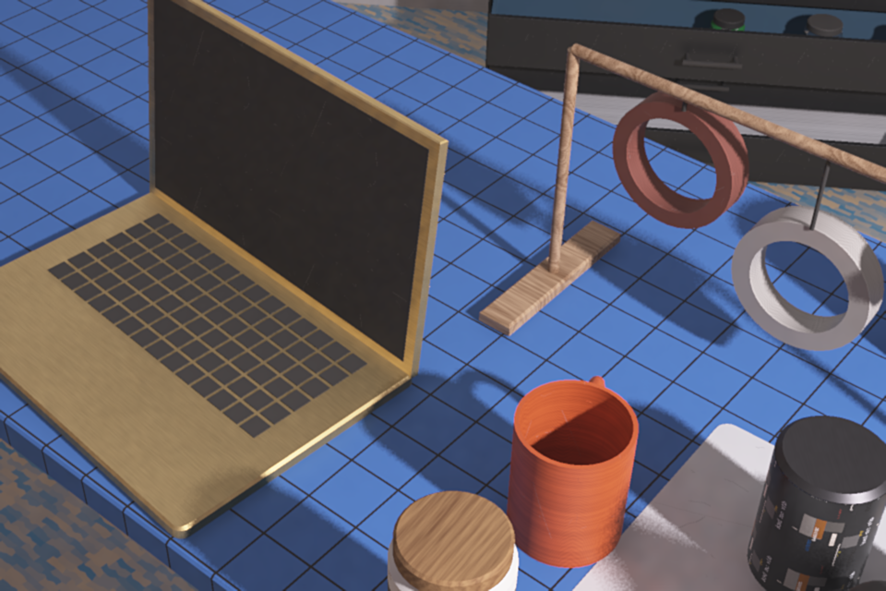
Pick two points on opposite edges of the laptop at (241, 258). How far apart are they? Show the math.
True size ≈ 32.2 cm
Edge pixels: (115, 483), (342, 81)
Size in the image = √((342 - 115)² + (483 - 81)²) = 462 px
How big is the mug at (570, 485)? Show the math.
True size ≈ 12.4 cm
Edge pixels: (564, 567), (579, 380)
Size in the image = √((579 - 564)² + (567 - 380)²) = 188 px
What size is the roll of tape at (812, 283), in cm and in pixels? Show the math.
True size ≈ 10.4 cm
Edge pixels: (754, 225), (860, 331)
Size in the image = √((860 - 754)² + (331 - 225)²) = 150 px
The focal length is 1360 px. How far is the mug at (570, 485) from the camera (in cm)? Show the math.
Depth = focal length × true size / size in the image = 1360 × 12.4 / 188 = 89.7 cm
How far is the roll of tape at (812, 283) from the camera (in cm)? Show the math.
Depth = focal length × true size / size in the image = 1360 × 10.4 / 150 = 94.3 cm
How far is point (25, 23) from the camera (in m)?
1.438
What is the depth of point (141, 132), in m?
1.286
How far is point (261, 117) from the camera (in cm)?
103.8
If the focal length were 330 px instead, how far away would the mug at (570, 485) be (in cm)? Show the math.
Depth = focal length × true size / size in the image = 330 × 12.4 / 188 = 21.8 cm
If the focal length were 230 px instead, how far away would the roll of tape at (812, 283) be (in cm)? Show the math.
Depth = focal length × true size / size in the image = 230 × 10.4 / 150 = 15.9 cm
